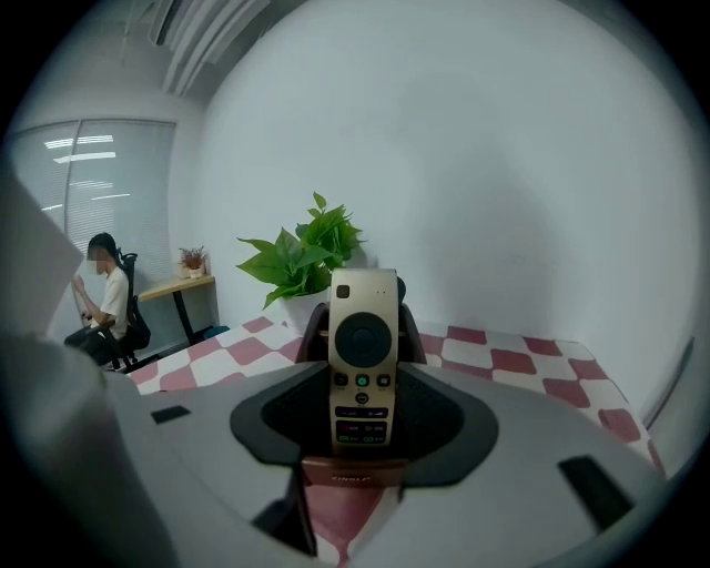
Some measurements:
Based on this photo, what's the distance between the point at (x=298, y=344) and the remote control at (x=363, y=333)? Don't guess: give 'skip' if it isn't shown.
25.2 cm.
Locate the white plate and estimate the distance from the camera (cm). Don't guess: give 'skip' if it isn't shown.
skip
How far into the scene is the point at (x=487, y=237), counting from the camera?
28.3 cm.
